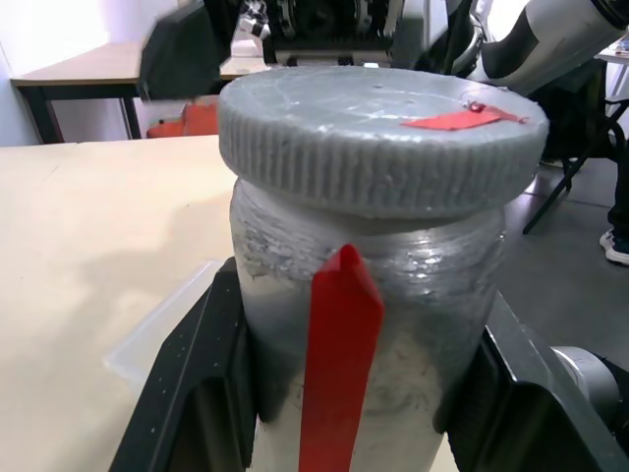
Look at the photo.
Distance of the spot at pixel 452,316 from the lens?
a: 2 in b: 4 in c: 1 in d: 6 in
a: 2 in

I need to know: is the spot at pixel 376,63 over 3 in from the camera?
a: Yes b: No
a: Yes

Please report the distance between the lens and the spot at pixel 206,307.
a: 3 in b: 4 in
a: 3 in

Estimate the true distance between the spot at pixel 548,48 and the spot at pixel 376,63.
a: 8 in b: 4 in
a: 8 in

What distance separates the spot at pixel 287,422 from the spot at pixel 419,401, in inches? No need to be exact.
1 in

Range to the spot at pixel 287,422?
a: 6 in b: 3 in c: 1 in
b: 3 in

Under 9 in from the camera, the spot at pixel 548,48?
a: No b: Yes
a: No

I need to know if the spot at pixel 174,361 is closer than 6 in to the camera.
a: Yes b: No
a: Yes

